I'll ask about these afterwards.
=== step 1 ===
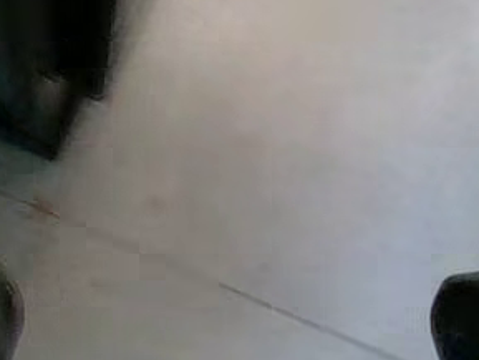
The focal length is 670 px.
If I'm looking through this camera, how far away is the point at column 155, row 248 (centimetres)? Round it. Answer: The camera depth at the point at column 155, row 248 is 68 cm.
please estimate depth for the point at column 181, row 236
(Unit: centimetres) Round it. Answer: By my estimate, the point at column 181, row 236 is 69 cm from the camera.
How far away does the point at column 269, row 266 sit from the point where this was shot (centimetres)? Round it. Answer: The point at column 269, row 266 lies at roughly 70 cm from the camera.
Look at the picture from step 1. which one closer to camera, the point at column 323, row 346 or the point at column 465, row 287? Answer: Of the two, the point at column 323, row 346 and the point at column 465, row 287, the one nearest the camera is the point at column 465, row 287.
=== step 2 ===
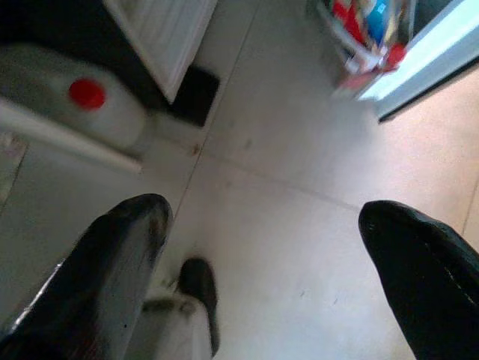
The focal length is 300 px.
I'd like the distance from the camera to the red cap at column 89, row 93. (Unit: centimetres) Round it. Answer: Measured from the camera, the red cap at column 89, row 93 is 46 cm away.
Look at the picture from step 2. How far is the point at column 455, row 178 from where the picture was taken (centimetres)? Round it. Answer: The point at column 455, row 178 sits 64 cm from the camera.
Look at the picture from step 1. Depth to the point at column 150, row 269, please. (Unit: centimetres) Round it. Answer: The depth of the point at column 150, row 269 is 67 cm.
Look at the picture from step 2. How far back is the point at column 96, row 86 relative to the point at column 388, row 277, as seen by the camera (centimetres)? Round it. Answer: The distance from the camera to the point at column 96, row 86 exceeds that to the point at column 388, row 277 by 38 cm.
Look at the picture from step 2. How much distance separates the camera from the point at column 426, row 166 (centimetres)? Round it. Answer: In camera coordinates, the point at column 426, row 166 has a depth of 64 cm.
